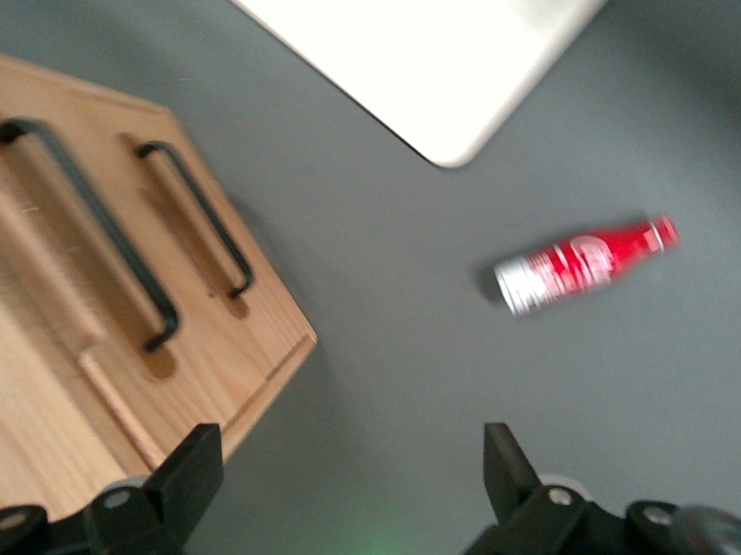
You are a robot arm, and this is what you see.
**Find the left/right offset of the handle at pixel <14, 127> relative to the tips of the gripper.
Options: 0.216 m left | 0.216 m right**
0.216 m left

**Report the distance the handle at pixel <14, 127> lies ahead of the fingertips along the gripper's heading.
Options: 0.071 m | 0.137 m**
0.137 m

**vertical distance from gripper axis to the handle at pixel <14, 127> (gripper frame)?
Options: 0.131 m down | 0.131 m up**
0.131 m up

